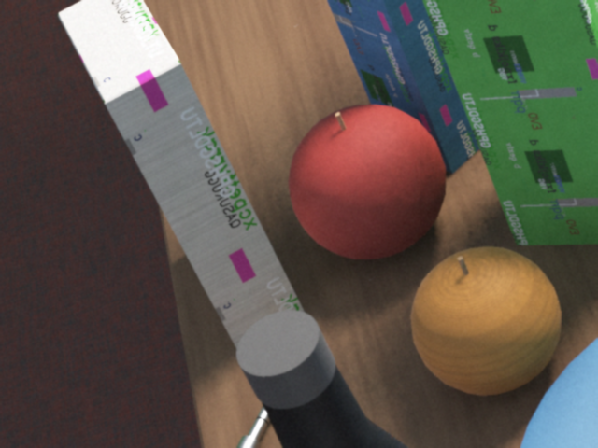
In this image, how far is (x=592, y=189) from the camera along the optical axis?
964mm

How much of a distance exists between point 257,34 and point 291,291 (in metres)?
0.259

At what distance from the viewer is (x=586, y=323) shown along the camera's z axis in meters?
0.957

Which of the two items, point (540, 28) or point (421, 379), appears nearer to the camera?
point (540, 28)

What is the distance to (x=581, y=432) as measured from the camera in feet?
2.931

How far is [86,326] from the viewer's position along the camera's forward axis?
7.652 ft

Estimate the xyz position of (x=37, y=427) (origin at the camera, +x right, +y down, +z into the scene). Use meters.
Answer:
(-0.293, 0.229, 2.235)

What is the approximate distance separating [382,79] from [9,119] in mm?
1702

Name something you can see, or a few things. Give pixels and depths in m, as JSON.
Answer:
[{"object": "box", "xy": [180, 159], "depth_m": 0.950}]

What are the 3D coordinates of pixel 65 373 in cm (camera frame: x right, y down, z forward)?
(-26.8, 17.2, 228.4)

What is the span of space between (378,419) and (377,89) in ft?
0.654

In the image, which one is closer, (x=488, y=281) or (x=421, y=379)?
(x=488, y=281)

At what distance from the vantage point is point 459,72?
93.5 centimetres

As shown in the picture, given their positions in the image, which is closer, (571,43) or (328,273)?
(571,43)

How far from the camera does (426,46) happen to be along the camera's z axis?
3.352 ft

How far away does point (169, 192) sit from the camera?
3.145 ft

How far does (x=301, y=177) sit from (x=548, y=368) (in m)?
0.162

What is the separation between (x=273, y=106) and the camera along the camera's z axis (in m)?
1.167
